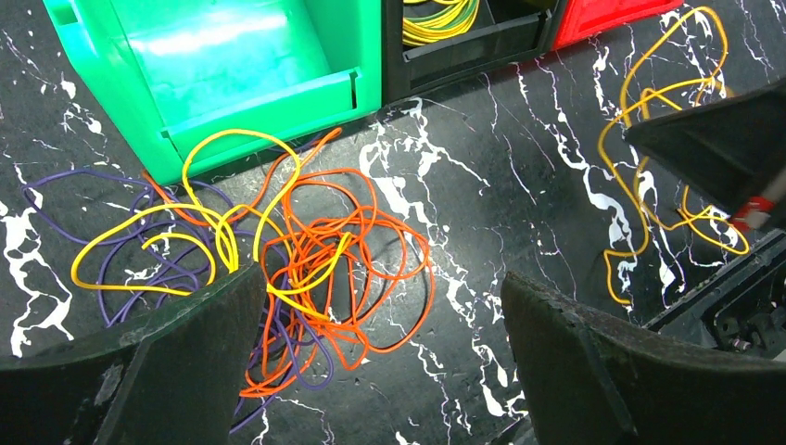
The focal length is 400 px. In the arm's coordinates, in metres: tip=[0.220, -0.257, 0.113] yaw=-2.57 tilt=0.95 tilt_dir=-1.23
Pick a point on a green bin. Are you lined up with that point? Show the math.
Green bin: pixel (195, 69)
Spot straight below the gripper: (336, 261)
Offset right in the image ≈ -0.078 m
Offset up in the image ≈ 0.106 m
Image right, in the arm's axes = (cos(yaw), sin(yaw)) = (cos(-2.57), sin(-2.57)) = (-0.841, -0.541)
Image up, in the arm's axes = (-sin(yaw), cos(yaw)) = (0.541, -0.841)
Move = offset right * image right + offset up * image up = -0.078 * (-0.841, -0.541) + 0.106 * (0.541, -0.841) = (0.123, -0.047) m
Target = tip + move = (0.220, -0.257) + (0.123, -0.047) = (0.343, -0.304) m
Length of the move = sqrt(0.123^2 + (-0.047)^2) = 0.132 m
Lined up (within 0.02 m)? 0.132 >= 0.02, so no
